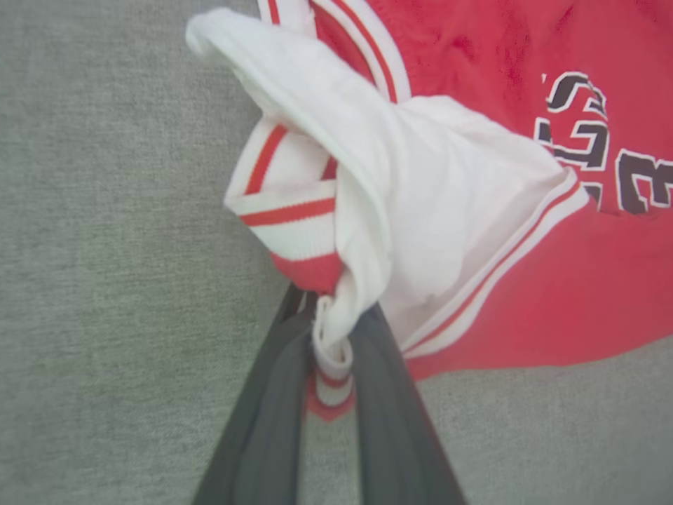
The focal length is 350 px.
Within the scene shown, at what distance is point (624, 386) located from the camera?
0.619ft

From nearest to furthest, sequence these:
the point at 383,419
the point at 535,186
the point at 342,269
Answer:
the point at 383,419 → the point at 342,269 → the point at 535,186

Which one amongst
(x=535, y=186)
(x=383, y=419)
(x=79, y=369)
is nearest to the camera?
(x=383, y=419)

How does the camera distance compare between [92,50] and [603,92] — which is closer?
[92,50]

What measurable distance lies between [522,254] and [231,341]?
0.128 m

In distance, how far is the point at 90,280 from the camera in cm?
12.5

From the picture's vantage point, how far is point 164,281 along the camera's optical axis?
131mm

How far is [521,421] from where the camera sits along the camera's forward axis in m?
0.169

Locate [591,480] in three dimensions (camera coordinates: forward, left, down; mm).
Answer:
(184, -141, 127)

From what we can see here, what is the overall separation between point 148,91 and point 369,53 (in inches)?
3.64

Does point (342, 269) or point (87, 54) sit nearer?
point (342, 269)

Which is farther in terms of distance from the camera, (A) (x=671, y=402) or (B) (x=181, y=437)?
(A) (x=671, y=402)

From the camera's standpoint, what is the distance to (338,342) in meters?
0.078

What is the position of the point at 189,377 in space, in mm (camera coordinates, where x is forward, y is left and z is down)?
(131, 55, 46)

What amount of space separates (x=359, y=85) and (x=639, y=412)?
0.799 feet

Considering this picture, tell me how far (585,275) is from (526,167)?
7.3cm

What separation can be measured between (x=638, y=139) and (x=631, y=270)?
0.268 feet

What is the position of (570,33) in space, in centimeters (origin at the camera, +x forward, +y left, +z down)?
(19.3, -14.1, -13.2)

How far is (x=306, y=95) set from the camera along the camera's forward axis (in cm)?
8.2

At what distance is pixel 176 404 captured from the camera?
0.424 ft

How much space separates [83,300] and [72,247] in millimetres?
20

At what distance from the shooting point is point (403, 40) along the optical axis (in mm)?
150

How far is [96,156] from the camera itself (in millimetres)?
130
